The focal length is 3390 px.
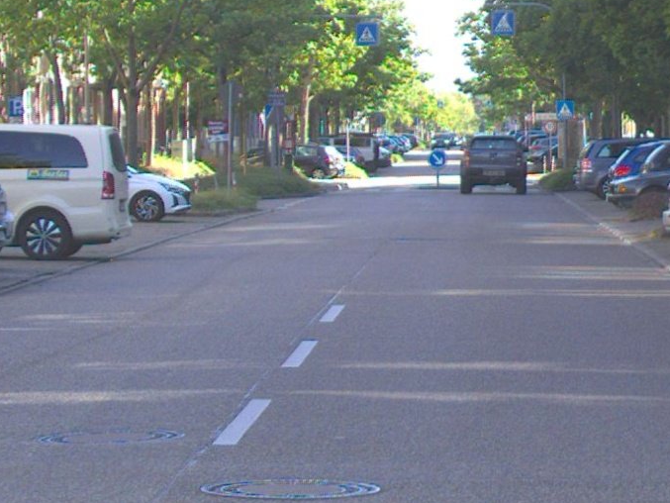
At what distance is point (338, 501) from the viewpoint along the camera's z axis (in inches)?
565

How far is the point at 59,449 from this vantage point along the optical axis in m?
16.9

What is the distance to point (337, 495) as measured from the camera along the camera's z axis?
1477 centimetres

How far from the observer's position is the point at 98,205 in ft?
153

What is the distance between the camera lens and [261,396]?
20.4 meters

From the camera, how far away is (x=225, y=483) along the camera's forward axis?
49.7 ft

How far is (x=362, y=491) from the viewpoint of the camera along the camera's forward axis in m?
14.9

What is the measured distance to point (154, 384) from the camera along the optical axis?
21632mm
